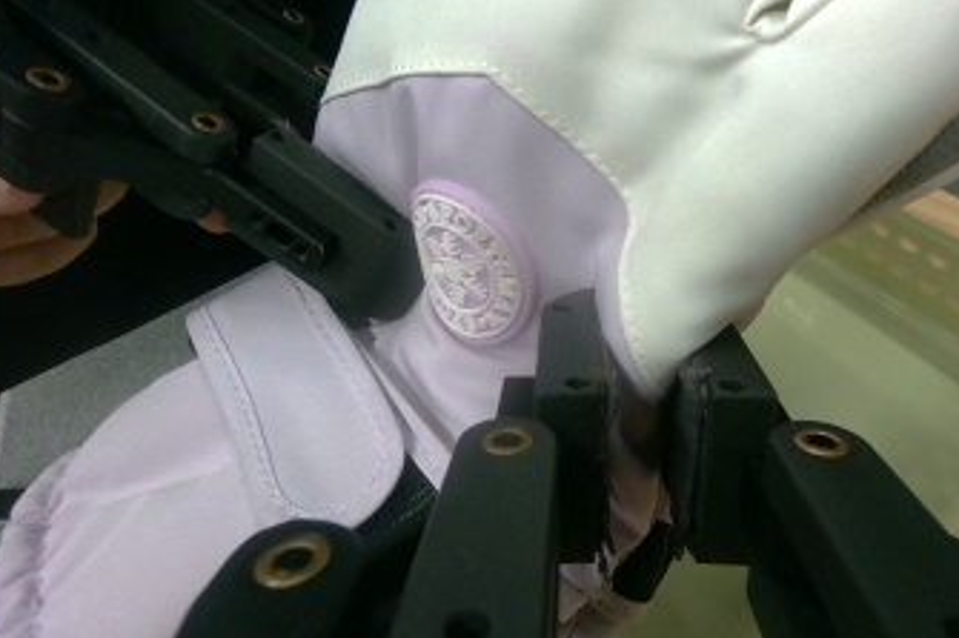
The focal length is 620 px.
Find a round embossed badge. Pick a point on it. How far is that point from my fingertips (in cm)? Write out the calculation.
Where the fingertips would meet: pixel (615, 353), depth ~ 11.2 cm
Round embossed badge: pixel (470, 258), depth ~ 9.9 cm
Ahead = object depth - fingertip depth = 9.9 - 11.2 = -1.3 cm
Right of the fingertips ~ -2.4 cm
Down from the fingertips ~ -1.6 cm
Total distance = sqrt(ahead**2 + right**2 + down**2) = sqrt((-1.3)**2 + (-2.4)**2 + (-1.6)**2) = 3.2 cm
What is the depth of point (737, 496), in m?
0.080
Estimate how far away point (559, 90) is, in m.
0.085
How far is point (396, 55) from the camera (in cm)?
9.2
